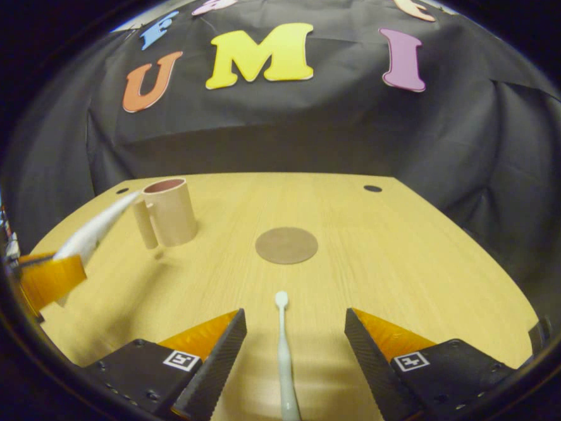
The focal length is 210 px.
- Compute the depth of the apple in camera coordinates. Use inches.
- No apple in this image
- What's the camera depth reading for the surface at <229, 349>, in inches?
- 4 inches
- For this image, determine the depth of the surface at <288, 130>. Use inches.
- 23 inches
